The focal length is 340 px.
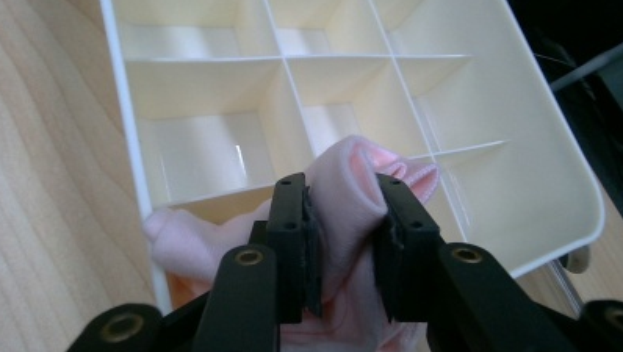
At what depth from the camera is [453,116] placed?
0.234m

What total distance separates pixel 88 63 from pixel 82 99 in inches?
0.82

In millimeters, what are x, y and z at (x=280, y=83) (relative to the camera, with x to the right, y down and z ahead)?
(-15, -45, 165)

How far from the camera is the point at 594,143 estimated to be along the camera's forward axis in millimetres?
1387

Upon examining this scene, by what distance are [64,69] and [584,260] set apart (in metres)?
0.367

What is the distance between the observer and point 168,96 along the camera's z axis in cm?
15.5

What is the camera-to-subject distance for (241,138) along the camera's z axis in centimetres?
18.6

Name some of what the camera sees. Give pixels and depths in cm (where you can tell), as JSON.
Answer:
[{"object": "bunched pink cloth", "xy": [346, 208], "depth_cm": 8.3}, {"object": "white divided tray", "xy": [130, 124]}]

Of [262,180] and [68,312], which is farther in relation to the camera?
[262,180]

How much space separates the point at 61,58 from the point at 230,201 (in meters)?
0.118

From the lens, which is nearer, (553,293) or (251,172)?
(251,172)

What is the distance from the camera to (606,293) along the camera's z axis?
260 mm

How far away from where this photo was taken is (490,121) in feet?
0.702

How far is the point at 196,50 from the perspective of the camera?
0.628 ft

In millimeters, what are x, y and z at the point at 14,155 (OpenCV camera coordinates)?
(-127, -9, 144)

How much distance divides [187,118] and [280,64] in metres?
0.059

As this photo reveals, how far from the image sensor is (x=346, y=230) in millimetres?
83

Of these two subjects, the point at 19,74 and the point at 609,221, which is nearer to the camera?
the point at 19,74
